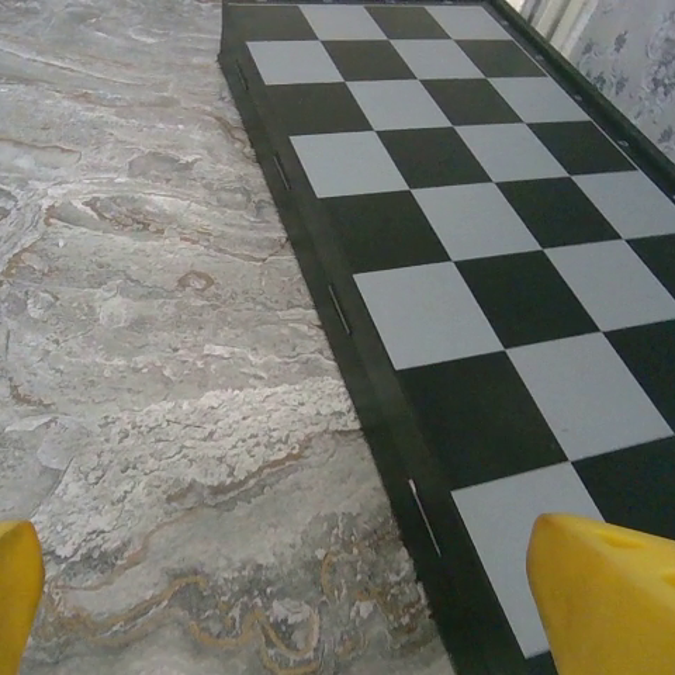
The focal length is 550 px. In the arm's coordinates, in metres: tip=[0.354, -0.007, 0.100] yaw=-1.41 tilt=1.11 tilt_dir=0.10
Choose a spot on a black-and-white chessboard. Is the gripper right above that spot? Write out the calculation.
Black-and-white chessboard: at (542, 294)
Spot straight below the gripper: (253, 636)
Gap right in the picture ≈ 0.099 m
Gap up in the picture ≈ 0.103 m
Picture right, in the arm's axes = (cos(yaw), sin(yaw)) = (cos(-1.41), sin(-1.41)) = (0.160, -0.987)
Picture up, in the arm's axes = (-sin(yaw), cos(yaw)) = (0.987, 0.160)
Move = gap right × picture right + gap up × picture up = 0.099 × (0.160, -0.987) + 0.103 × (0.987, 0.160) = (0.118, -0.081) m
Target = tip + move = (0.354, -0.007) + (0.118, -0.081) = (0.472, -0.088) m
Length of the move = √(0.118² + (-0.081)²) = 0.143 m
Lined up (within 0.02 m)? 0.143 ≥ 0.02, so no
